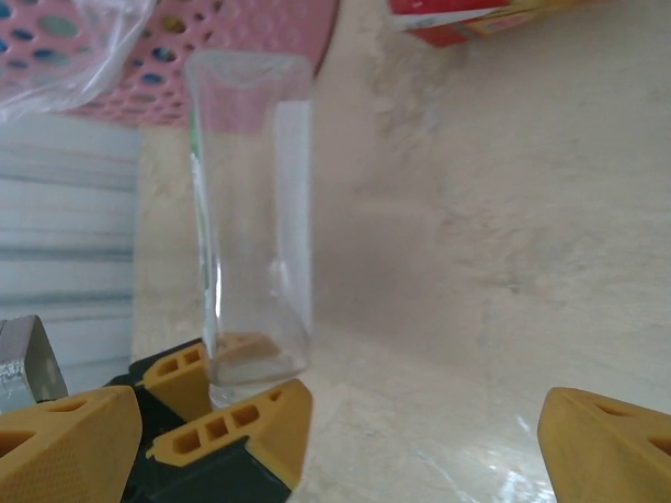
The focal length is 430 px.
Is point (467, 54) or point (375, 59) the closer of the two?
point (467, 54)

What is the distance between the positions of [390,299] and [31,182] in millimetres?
605

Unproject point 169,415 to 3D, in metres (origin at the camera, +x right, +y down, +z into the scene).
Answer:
(-0.077, 0.076, 0.199)

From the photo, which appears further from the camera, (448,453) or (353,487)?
(353,487)

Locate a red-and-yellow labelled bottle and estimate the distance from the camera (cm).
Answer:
[470,13], 19.4 cm

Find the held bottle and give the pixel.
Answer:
[251, 210]

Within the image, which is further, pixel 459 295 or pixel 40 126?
pixel 40 126

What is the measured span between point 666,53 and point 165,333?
0.56 meters

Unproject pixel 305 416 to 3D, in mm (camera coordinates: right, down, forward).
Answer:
(-13, 71, 185)

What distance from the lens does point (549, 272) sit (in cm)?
20.6

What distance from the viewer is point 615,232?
7.32 inches

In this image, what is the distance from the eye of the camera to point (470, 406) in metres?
0.24

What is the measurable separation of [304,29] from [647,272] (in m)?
0.26

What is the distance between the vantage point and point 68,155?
652 mm

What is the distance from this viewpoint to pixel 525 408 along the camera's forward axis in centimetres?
21.4

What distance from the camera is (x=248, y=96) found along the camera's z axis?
0.14 metres

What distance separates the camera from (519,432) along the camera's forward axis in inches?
8.51

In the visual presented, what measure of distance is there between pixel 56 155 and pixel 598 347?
2.381 feet

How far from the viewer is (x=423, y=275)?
0.857 feet
